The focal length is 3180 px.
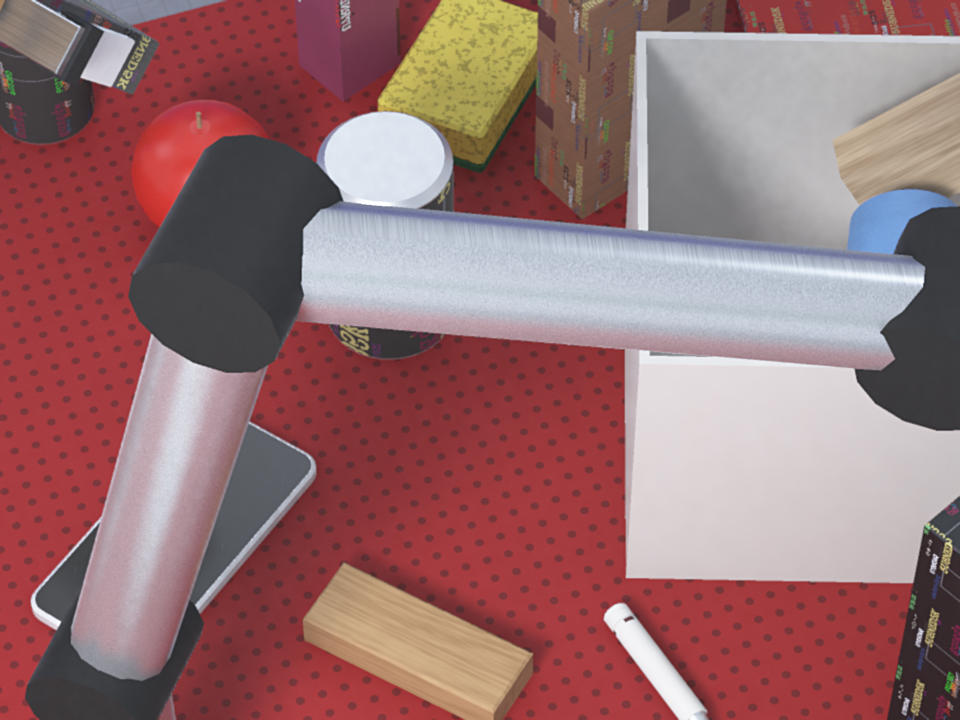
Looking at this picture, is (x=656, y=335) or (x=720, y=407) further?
(x=720, y=407)

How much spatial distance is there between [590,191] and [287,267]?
2.064 feet

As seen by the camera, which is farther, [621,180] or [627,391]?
[621,180]

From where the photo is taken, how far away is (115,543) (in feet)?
3.954

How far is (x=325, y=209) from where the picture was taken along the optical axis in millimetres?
1059

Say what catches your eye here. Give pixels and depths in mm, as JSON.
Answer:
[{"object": "block", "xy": [417, 646], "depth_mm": 1486}]

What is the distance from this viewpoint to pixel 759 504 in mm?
1483

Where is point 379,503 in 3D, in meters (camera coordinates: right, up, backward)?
(-0.049, -0.070, -1.561)

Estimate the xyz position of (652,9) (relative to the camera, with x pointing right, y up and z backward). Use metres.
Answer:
(0.086, 0.174, -1.582)

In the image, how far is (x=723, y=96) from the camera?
1.549 metres

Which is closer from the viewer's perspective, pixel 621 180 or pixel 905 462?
pixel 905 462

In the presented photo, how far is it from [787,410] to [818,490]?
6.4 cm

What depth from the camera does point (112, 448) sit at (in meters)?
1.582

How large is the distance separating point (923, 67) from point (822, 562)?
24.3cm

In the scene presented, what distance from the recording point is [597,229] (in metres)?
1.088

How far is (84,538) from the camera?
5.049 feet

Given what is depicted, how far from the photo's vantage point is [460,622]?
58.84 inches

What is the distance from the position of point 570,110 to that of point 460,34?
0.119 m
